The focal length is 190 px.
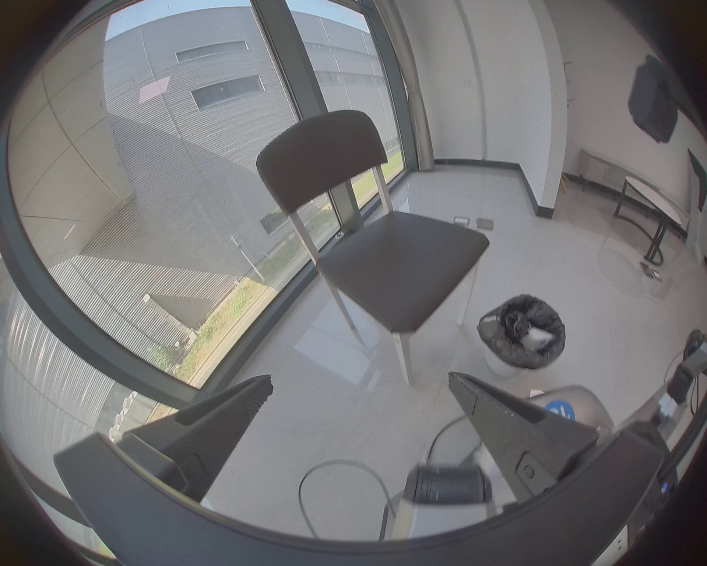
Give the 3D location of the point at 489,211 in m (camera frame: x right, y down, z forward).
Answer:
(1.047, -0.563, 1.224)

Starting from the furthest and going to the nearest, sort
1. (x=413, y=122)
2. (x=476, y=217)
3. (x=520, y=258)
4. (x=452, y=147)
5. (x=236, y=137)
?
(x=452, y=147) > (x=413, y=122) > (x=476, y=217) > (x=520, y=258) > (x=236, y=137)

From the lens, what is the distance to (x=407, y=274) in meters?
0.423

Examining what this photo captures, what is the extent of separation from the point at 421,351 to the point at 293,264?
0.880 metres

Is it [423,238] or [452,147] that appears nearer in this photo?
[423,238]

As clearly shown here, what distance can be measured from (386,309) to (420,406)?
463 mm

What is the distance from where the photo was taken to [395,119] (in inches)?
69.23

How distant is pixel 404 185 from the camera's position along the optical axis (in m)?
1.883

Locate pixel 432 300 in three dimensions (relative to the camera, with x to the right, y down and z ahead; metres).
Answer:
(0.158, 0.032, 0.365)

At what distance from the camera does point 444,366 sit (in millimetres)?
649

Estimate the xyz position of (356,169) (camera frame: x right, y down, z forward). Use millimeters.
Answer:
(10, -344, 518)

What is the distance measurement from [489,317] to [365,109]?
190.1 cm

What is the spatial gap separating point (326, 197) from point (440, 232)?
977 millimetres

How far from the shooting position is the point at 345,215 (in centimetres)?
132.6

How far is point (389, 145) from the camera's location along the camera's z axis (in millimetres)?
1789

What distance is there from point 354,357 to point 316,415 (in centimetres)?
27.8

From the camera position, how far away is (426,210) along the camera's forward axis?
1432mm

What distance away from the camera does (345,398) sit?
0.666 metres

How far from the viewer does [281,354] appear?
868 millimetres

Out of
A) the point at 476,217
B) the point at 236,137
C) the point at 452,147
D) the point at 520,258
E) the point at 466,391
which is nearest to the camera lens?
the point at 466,391

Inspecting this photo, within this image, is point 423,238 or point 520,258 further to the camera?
point 520,258

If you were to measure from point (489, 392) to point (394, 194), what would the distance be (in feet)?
6.511
